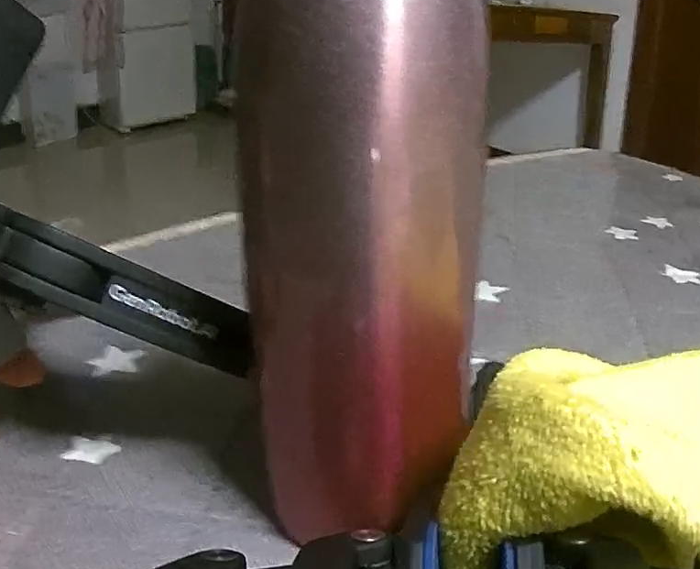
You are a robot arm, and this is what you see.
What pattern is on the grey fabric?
White stars
Estimate how far from the lens the grey star-patterned mattress at x=692, y=294 is.
Close to 33.8 cm.
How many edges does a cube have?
Twelve edges
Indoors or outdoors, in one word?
Indoors
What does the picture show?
A shiny pink metal bottle stands on a grey star-patterned surface beside a fluffy yellow cloth, with a black arm-like object behind it and a room in the background.
